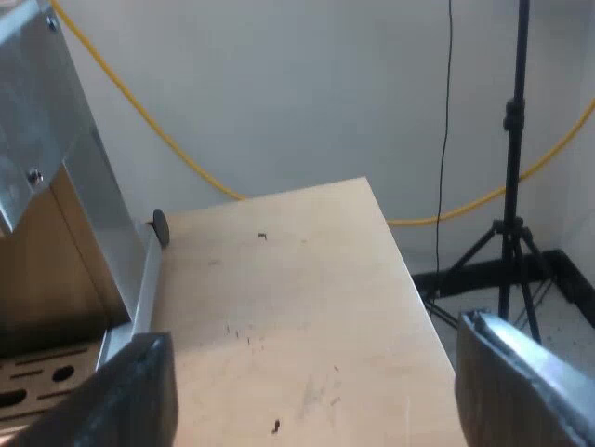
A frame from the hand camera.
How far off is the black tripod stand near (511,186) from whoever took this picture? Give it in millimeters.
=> 1157
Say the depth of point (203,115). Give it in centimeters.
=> 122.8
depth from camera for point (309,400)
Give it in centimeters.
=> 50.2
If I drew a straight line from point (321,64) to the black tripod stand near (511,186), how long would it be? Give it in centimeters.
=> 46.8
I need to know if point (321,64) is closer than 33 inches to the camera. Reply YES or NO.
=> NO
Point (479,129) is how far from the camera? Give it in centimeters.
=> 134.7
